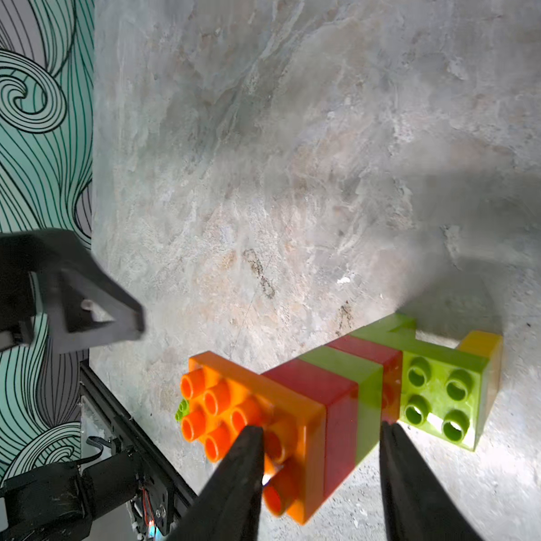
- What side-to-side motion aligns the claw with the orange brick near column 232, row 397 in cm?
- 2.9 cm to the left.
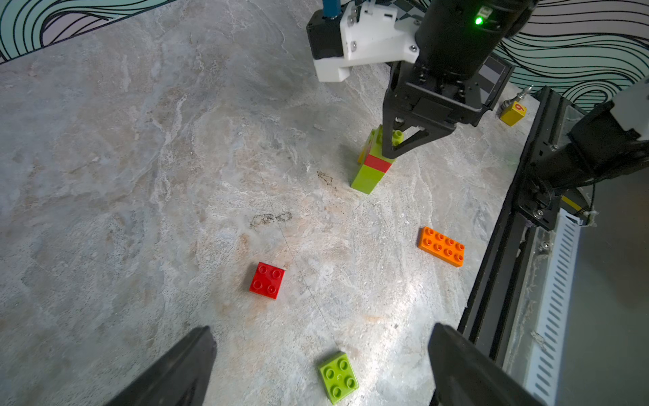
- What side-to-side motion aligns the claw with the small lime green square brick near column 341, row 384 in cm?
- 2.2 cm to the right.
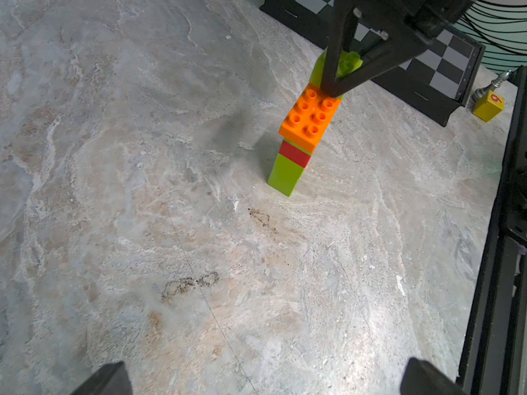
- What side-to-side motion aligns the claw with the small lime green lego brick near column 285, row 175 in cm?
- 2.3 cm to the right.
